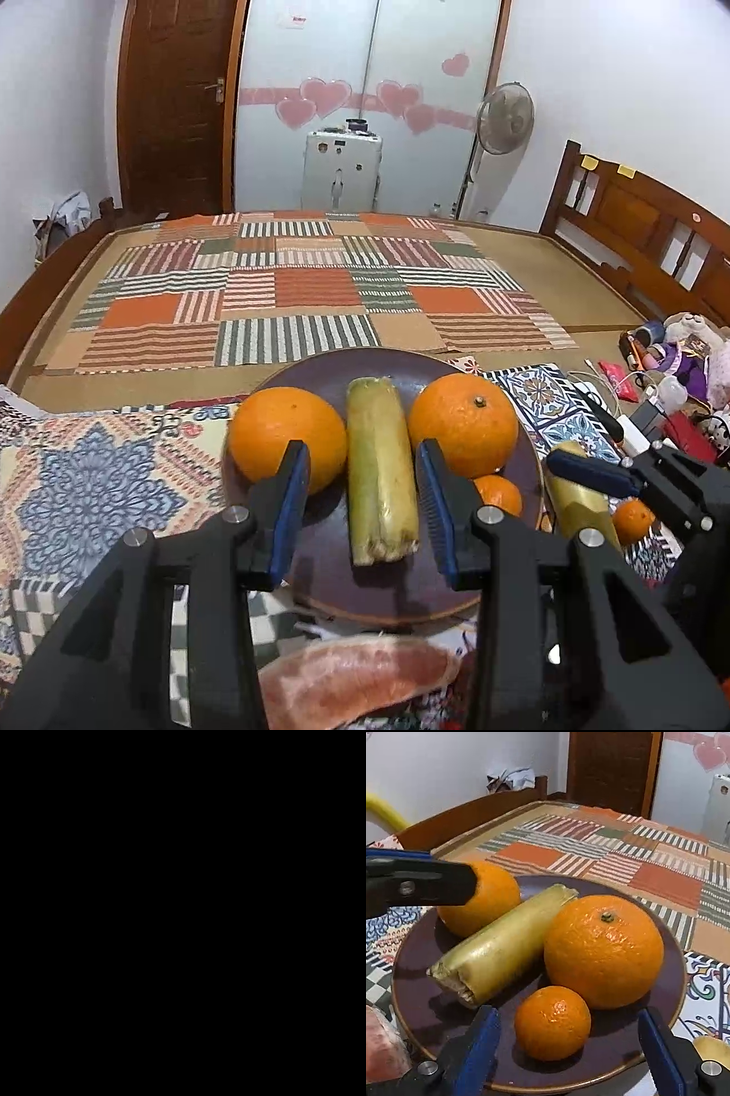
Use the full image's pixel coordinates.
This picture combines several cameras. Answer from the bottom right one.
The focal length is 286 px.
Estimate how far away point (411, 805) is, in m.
1.221
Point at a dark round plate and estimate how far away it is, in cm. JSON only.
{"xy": [424, 1006], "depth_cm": 15.3}
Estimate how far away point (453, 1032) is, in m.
0.144
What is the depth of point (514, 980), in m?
0.168
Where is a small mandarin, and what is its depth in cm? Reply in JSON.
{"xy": [551, 1022], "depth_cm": 12.0}
